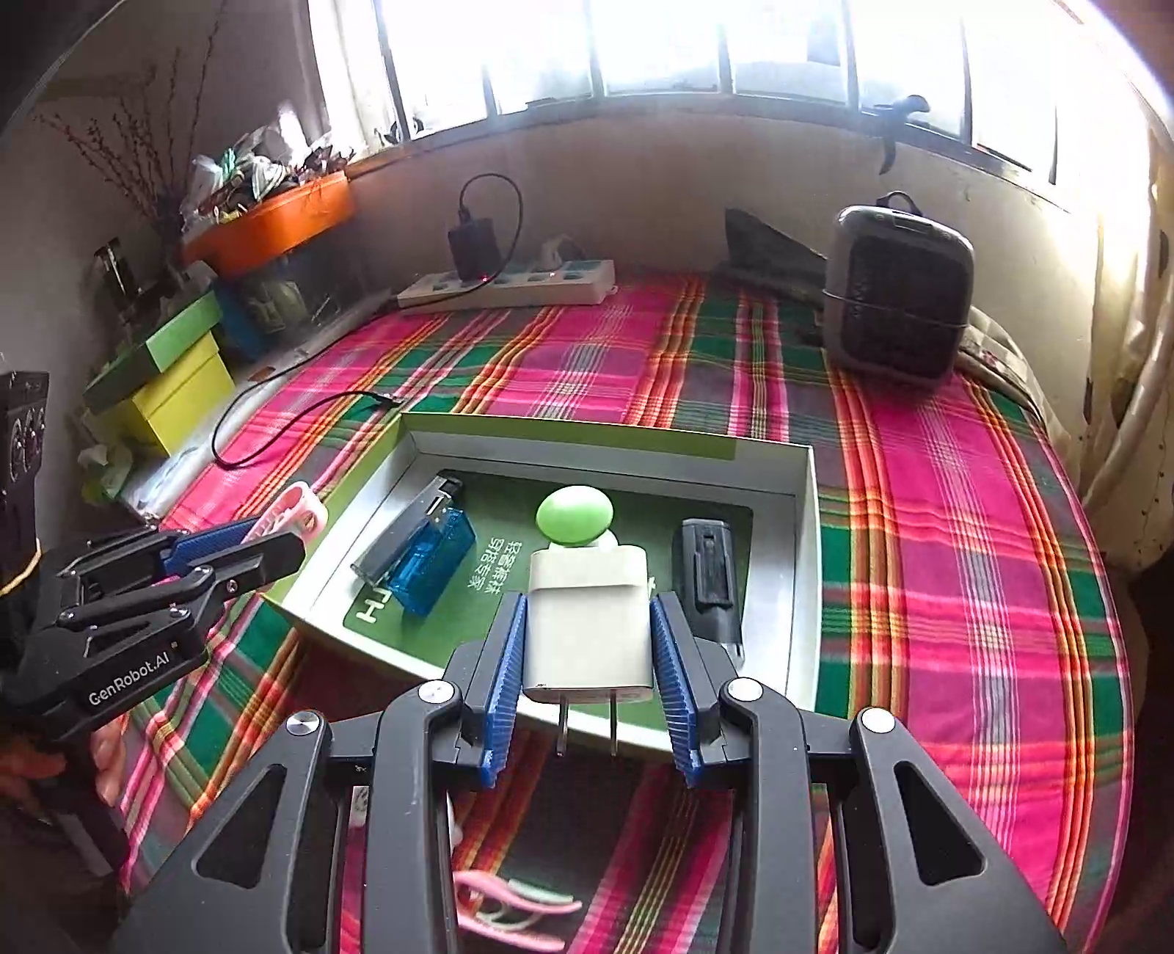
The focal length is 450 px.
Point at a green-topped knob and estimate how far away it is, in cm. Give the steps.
Position in the image: (577, 514)
Edges: (536, 515), (613, 515)
Size in the image = 613 − 536 = 77 px
True size ≈ 3.4 cm
Distance = focal length × true size ÷ size in the image = 450 × 3.4 ÷ 77 = 19.9 cm
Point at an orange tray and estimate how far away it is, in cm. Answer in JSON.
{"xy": [246, 243], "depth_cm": 39.3}
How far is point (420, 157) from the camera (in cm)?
45.4
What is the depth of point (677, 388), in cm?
30.9
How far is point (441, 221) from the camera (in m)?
0.52
